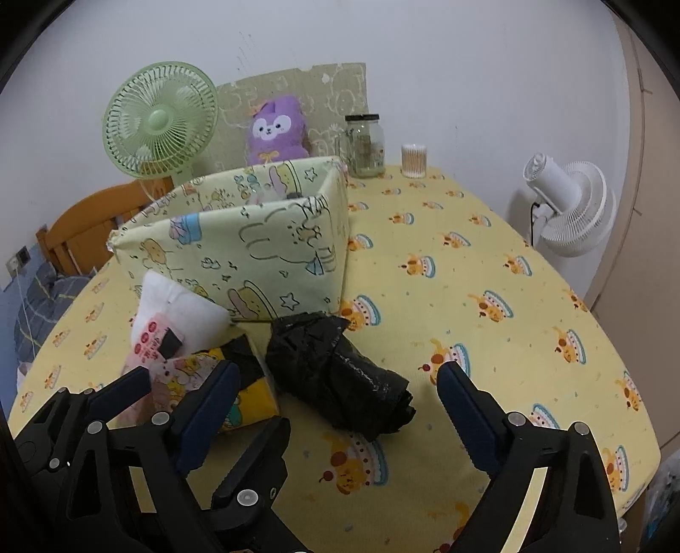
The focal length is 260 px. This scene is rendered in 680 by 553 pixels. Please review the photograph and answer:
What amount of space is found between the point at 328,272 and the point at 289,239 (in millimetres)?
34

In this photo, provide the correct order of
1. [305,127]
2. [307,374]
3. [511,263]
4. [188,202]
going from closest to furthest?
[307,374]
[511,263]
[188,202]
[305,127]

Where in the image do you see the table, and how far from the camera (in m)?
(489,264), 0.242 m

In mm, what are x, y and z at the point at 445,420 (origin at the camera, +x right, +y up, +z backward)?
(62, -75, -130)

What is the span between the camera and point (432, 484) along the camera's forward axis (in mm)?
101

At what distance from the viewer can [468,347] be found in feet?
0.549

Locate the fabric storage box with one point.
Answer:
[238, 238]

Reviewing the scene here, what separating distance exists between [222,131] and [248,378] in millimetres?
652

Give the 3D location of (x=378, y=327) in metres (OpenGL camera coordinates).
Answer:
(0.030, -0.027, -0.193)

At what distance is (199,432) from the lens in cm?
7.1

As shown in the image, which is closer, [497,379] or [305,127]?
[497,379]

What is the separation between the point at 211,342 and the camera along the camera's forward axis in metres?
0.158

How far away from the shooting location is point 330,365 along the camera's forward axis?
13.0cm

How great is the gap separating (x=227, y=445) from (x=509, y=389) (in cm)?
18.0

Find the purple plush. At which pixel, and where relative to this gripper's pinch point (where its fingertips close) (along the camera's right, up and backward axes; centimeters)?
(279,128), offset (-12.6, 38.2, -33.8)

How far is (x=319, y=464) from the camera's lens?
118mm

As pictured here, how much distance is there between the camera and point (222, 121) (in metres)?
0.511

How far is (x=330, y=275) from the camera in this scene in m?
0.171

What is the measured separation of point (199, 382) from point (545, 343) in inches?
9.68

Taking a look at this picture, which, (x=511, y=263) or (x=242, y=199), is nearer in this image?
(x=511, y=263)

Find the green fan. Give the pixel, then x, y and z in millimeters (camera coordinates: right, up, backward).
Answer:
(160, 121), at (-280, 267, -275)
